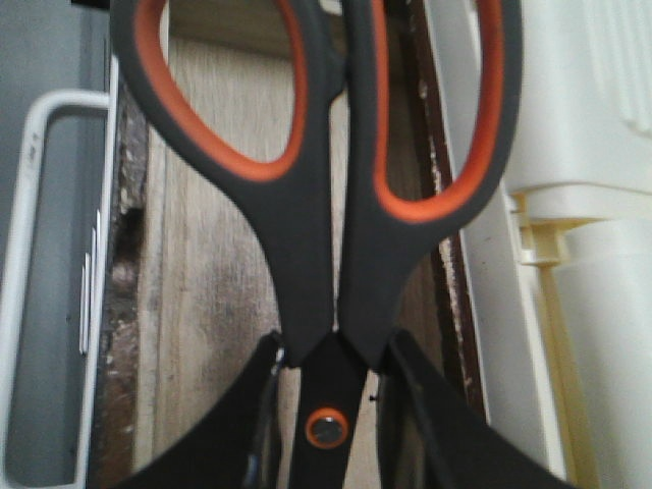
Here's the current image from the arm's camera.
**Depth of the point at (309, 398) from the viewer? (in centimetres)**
Approximately 11 cm

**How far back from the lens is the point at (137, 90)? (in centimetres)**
Approximately 8 cm

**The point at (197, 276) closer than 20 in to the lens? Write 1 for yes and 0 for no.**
1

